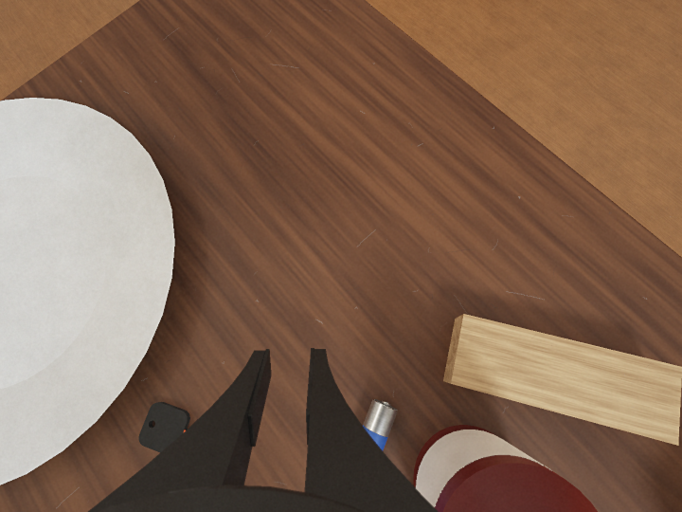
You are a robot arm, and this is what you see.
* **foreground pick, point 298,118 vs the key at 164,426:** key at 164,426
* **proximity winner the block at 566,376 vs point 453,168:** block at 566,376
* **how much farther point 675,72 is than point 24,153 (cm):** 85
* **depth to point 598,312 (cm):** 21
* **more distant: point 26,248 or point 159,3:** point 159,3
